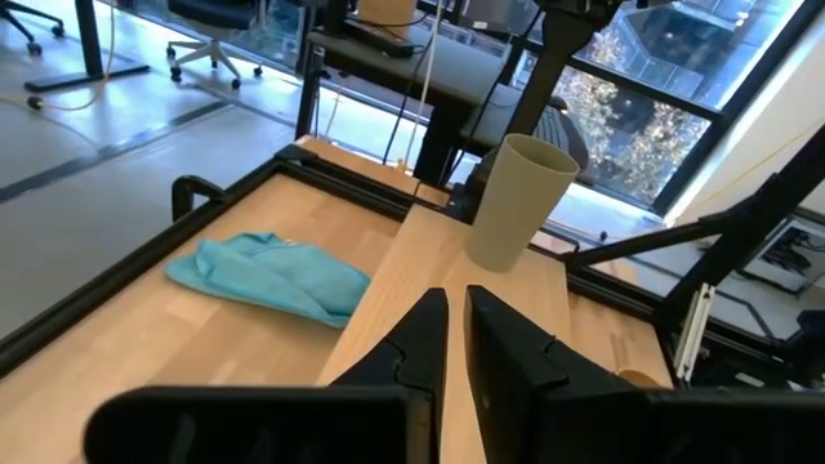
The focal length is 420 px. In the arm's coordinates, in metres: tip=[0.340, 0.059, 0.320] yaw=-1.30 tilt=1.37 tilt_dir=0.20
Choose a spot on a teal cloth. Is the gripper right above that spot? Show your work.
Teal cloth: at (272, 273)
Spot straight below the gripper: below the image
Offset right in the image ≈ -0.103 m
Offset up in the image ≈ 0.314 m
Image right, in the arm's axes = (cos(yaw), sin(yaw)) = (cos(-1.30), sin(-1.30)) = (0.267, -0.964)
Image up, in the arm's axes = (-sin(yaw), cos(yaw)) = (0.964, 0.267)
Move = offset right × image right + offset up × image up = -0.103 × (0.267, -0.964) + 0.314 × (0.964, 0.267) = (0.275, 0.183) m
New position = tip + move = (0.340, 0.059) + (0.275, 0.183) = (0.615, 0.242) m
Distance to move = √(0.275² + 0.183²) = 0.330 m
Lined up (within 0.02 m)? 0.330 ≥ 0.02, so no
